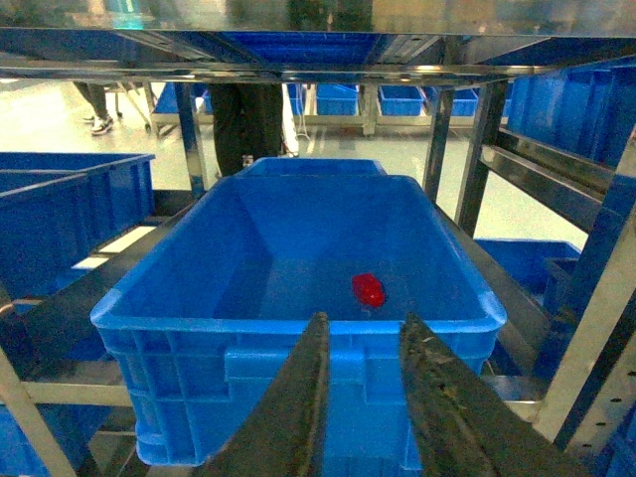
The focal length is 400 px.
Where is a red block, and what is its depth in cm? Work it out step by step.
Location: (369, 288)
Edge pixels: (363, 273), (373, 308)
Size in pixels = √((373 - 363)² + (308 - 273)²) = 36 px
Physical size ≈ 5.8 cm
Depth = focal length × physical size / size in pixels = 400 × 5.8 / 36 = 64.4 cm
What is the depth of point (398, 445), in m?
0.349
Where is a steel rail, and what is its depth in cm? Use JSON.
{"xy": [538, 174], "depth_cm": 75.8}
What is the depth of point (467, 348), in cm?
30.5
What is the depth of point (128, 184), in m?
1.018
